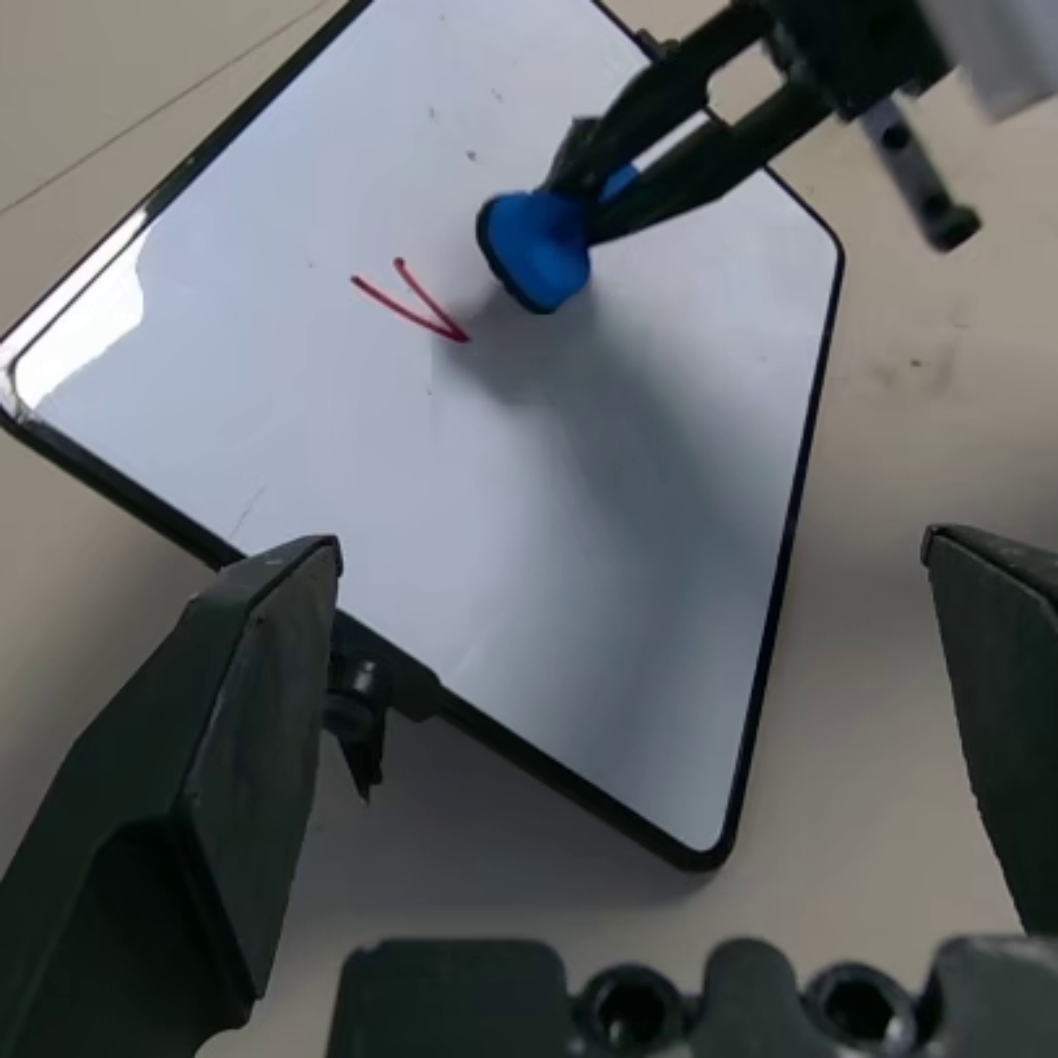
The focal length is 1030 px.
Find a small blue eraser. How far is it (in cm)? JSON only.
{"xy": [531, 235], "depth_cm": 28.1}
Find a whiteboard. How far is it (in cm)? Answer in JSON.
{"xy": [292, 352], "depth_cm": 24.6}
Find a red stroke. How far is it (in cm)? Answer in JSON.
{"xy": [438, 326], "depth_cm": 28.0}
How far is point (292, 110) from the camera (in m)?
0.28
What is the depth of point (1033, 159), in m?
0.48
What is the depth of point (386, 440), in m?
0.25
